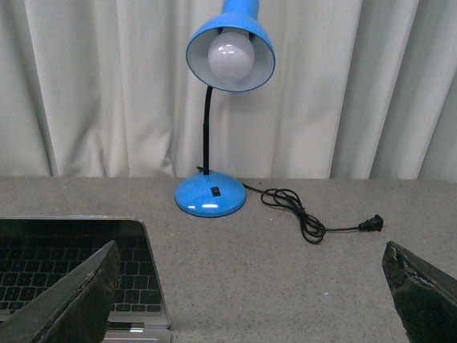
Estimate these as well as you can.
The straight-line distance between the gripper tips and the blue desk lamp is 0.33 m.
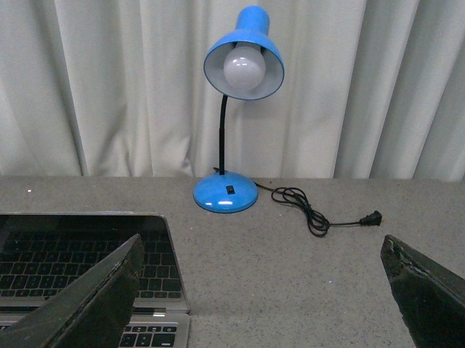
The straight-line distance between the gripper tips and the blue desk lamp is 0.33 m.
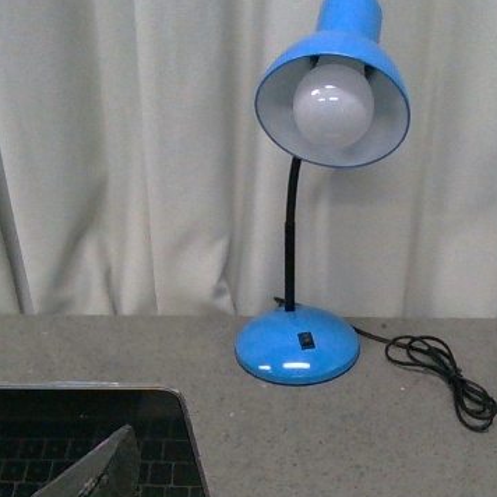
The straight-line distance between the gripper tips and the blue desk lamp is 0.33 m.
